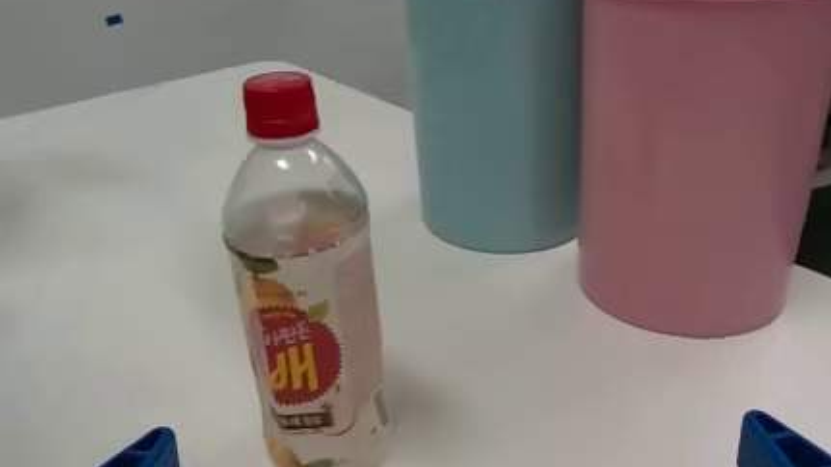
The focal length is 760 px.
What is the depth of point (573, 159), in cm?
58.1
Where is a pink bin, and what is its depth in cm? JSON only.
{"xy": [714, 136], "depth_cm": 43.1}
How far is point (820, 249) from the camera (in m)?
2.215
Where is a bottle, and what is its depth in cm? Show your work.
Position in the image: (303, 296)
Opposite edges: (235, 287), (373, 273)
Size in the image = √((373 - 235)² + (287 - 273)²) = 139 px
Physical size ≈ 6.4 cm
Depth = focal length × physical size / size in the image = 760 × 6.4 / 139 = 35.0 cm
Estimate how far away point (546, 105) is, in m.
0.550
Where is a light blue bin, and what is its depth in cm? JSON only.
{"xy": [494, 85], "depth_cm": 54.0}
